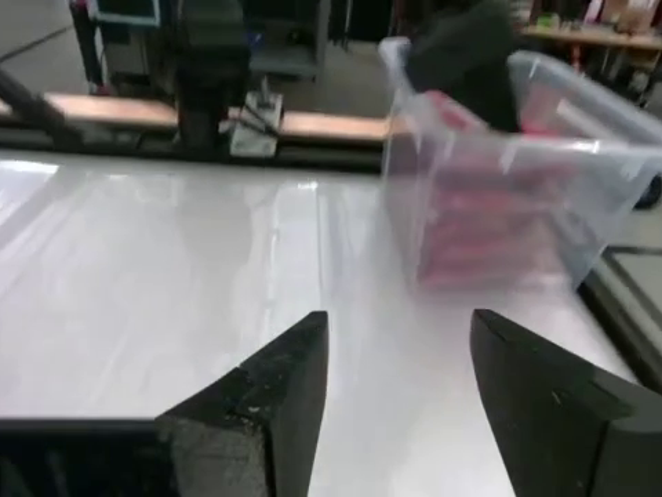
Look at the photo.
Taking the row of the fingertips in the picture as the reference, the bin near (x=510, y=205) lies above it.
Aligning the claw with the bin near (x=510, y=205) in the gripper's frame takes 9.9cm right and 2.5cm down.
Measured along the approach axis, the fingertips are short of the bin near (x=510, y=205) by 21.0cm.
